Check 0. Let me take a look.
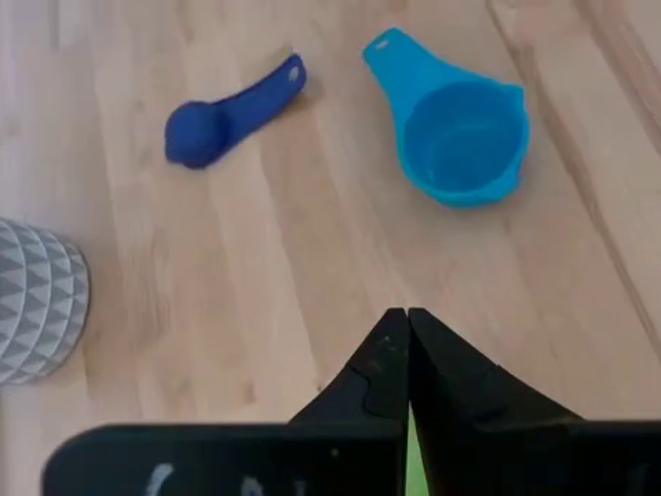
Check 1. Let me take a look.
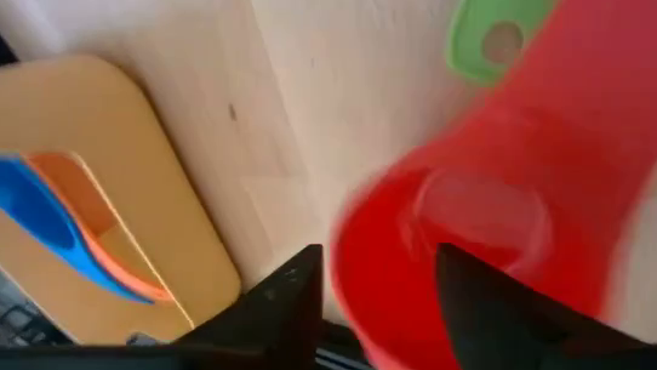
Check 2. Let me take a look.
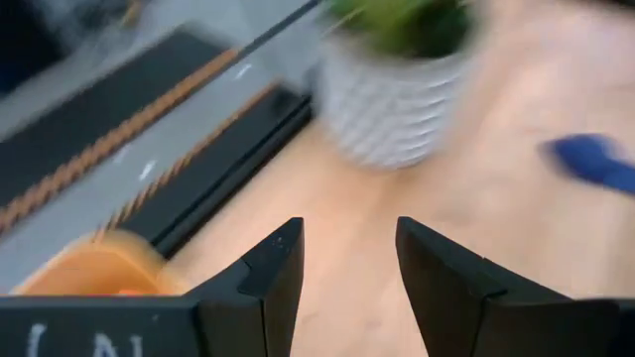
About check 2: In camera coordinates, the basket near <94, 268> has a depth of 20 centimetres.
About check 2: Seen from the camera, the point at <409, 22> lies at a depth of 22 centimetres.
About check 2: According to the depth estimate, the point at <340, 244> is 27 centimetres from the camera.
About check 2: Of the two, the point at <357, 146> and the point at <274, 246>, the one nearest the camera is the point at <274, 246>.
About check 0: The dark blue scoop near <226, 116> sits 35 centimetres from the camera.
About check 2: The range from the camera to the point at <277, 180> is 31 centimetres.
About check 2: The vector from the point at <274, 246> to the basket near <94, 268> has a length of 18 centimetres.
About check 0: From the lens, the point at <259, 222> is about 32 centimetres away.
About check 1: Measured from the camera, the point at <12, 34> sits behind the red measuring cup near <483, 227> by 12 centimetres.
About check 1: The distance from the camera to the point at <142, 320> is 30 centimetres.
